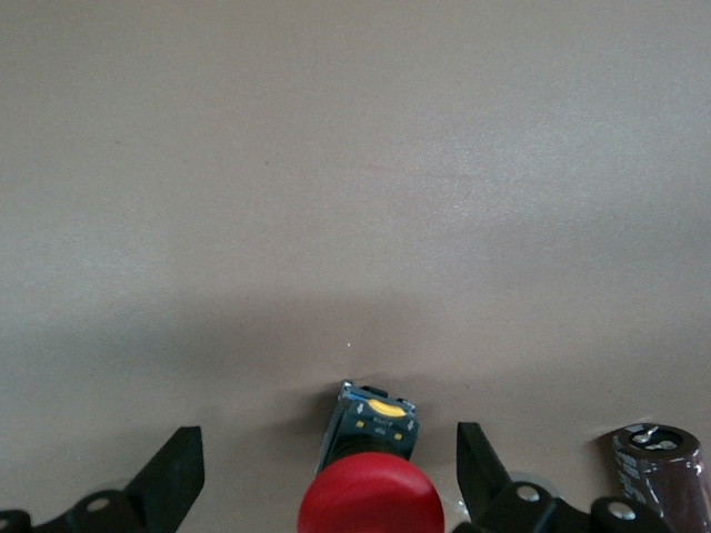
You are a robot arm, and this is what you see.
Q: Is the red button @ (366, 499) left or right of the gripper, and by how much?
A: right 0.5 in
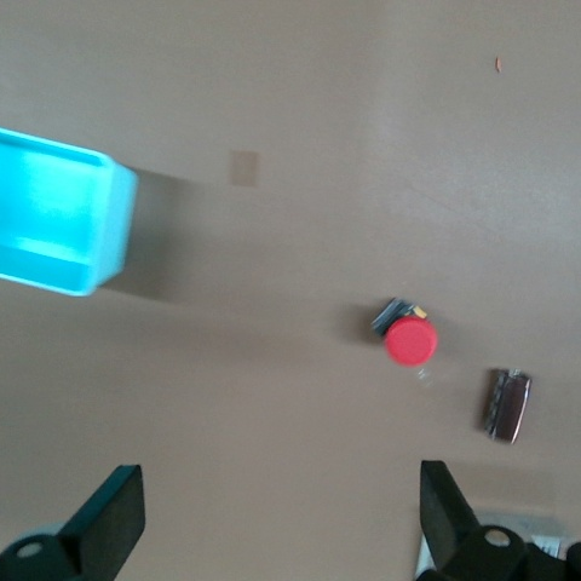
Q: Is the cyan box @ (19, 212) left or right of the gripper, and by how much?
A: left 10.0 in
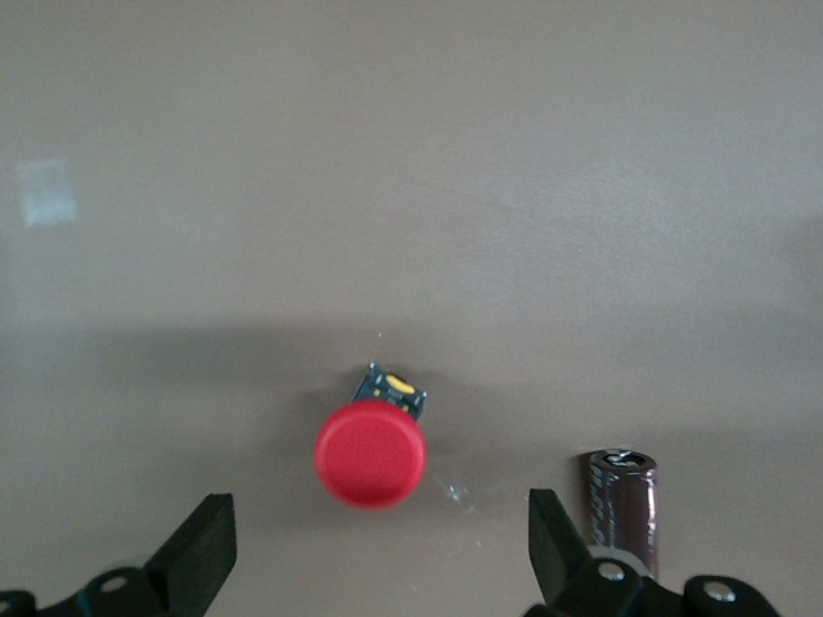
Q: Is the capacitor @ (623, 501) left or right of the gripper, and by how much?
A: right 4.3 in
